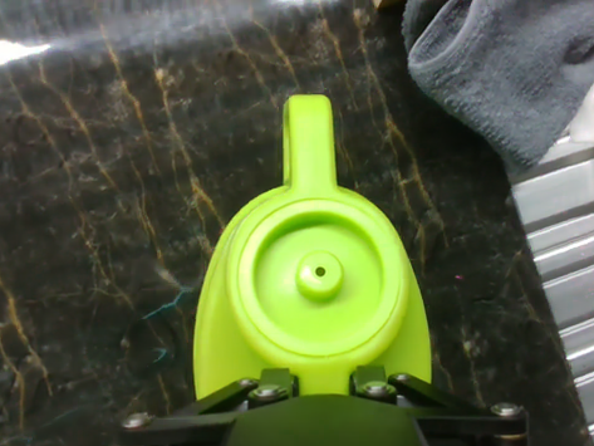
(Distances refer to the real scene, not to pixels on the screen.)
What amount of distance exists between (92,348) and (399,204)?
9.31 inches

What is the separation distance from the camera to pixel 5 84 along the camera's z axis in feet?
1.282

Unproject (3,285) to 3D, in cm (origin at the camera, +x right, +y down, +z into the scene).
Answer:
(-19.5, 4.2, 39.3)

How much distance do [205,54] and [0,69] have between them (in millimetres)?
134

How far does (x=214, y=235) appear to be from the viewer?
402 mm

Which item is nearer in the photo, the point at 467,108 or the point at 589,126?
the point at 467,108

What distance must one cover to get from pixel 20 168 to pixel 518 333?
37.1cm

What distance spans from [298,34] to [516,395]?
0.311 metres

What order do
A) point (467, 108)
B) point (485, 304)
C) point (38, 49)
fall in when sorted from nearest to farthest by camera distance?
point (467, 108)
point (38, 49)
point (485, 304)

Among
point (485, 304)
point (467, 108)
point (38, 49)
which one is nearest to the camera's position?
point (467, 108)

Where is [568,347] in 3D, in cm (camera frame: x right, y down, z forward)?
(20.7, 9.5, 42.5)

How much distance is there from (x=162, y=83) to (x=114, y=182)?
76 millimetres

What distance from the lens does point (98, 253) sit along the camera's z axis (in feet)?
1.302

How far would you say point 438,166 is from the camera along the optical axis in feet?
1.359

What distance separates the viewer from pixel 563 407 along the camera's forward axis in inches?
16.67

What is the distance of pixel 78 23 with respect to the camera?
393 millimetres

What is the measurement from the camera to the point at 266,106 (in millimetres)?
404

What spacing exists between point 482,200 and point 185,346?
0.787ft

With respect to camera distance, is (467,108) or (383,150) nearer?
(467,108)

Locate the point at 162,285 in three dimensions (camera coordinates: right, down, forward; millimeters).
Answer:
(-93, 43, 400)

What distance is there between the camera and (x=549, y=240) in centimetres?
42.3

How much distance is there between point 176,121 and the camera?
399 millimetres
